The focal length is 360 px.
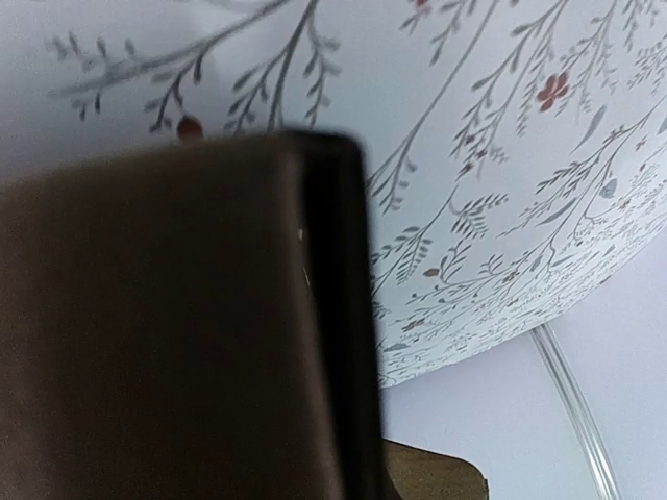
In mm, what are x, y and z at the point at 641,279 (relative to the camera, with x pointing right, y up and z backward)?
(480, -50, -412)

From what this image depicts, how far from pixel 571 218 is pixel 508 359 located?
0.502m

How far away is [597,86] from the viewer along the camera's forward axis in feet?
0.291

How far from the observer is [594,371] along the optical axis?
0.511m

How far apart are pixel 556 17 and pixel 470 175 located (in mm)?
59

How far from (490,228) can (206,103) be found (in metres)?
0.130

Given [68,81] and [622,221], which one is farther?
[622,221]

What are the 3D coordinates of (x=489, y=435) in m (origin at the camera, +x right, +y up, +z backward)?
(0.257, -0.314, -0.498)

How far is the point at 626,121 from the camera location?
4.37 inches

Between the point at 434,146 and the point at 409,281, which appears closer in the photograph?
the point at 434,146

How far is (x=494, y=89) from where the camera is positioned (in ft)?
0.264

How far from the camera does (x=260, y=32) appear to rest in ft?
0.176

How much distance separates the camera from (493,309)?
0.961 ft

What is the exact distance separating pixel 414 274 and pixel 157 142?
0.126 m

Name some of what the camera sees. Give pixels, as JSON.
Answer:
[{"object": "blurred brown panel", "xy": [156, 333]}]

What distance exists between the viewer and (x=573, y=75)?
8.2 centimetres

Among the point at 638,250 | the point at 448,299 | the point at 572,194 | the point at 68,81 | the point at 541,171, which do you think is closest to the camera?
the point at 68,81

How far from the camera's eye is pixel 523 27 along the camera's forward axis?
2.57 inches
